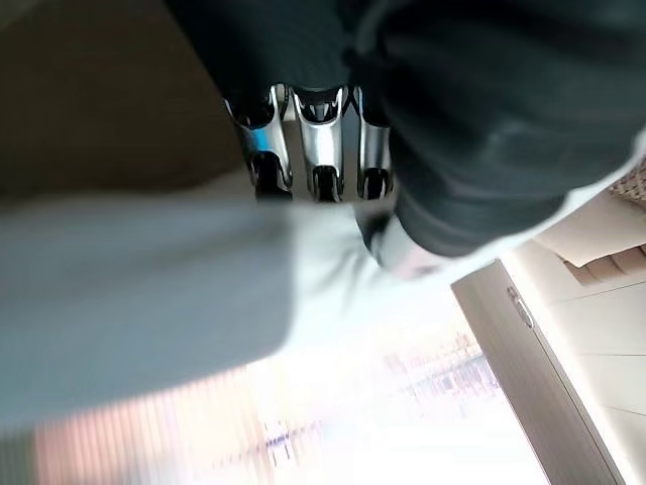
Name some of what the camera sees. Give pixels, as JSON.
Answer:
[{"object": "white cloth", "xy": [151, 294]}, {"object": "pale wooden panel", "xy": [537, 382]}]

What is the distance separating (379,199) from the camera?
119 millimetres

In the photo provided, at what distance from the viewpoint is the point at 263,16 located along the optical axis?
66mm

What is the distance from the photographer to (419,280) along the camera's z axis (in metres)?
0.125

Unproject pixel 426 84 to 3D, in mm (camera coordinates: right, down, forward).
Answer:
(19, -35, 63)

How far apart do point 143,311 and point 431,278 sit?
0.377 feet

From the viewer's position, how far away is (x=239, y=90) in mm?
86

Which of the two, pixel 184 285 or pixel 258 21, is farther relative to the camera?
pixel 184 285

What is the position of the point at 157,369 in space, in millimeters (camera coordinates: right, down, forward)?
(-72, 46, 133)

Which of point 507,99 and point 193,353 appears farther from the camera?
point 193,353

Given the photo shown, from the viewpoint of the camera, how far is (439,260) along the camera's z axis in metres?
0.111

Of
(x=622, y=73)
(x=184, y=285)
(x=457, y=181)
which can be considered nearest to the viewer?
(x=622, y=73)

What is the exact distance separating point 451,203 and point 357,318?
0.237ft

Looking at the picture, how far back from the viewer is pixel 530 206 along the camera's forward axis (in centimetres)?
7.3

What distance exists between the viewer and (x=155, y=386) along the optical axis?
0.442 feet

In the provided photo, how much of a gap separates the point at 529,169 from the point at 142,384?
0.509 feet

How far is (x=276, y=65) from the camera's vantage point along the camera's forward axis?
76 mm

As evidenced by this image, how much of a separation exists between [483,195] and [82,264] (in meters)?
0.150
